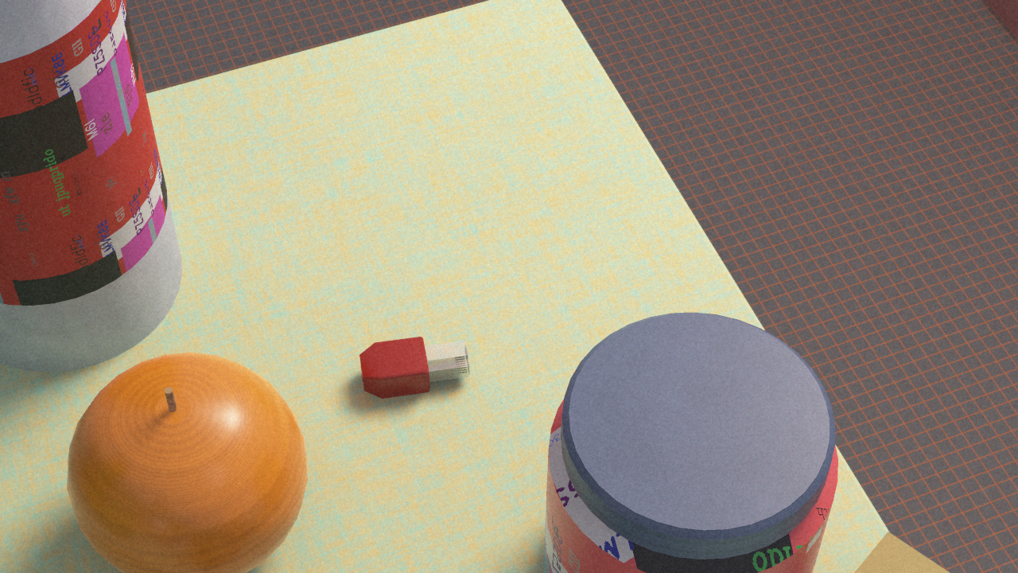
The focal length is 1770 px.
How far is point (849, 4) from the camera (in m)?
2.104
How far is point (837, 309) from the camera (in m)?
1.820
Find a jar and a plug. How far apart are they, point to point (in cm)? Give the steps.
Jar: at (689, 454), depth ≈ 51.6 cm
Plug: at (410, 366), depth ≈ 63.7 cm
Difference in the image plane ≈ 9.0 cm
Depth difference = 63.7 - 51.6 = 12.1 cm
Total distance = √(difference in the image plane² + depth difference²) = √(9.0² + 12.1²) = 15.1 cm
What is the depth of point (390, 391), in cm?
64.0
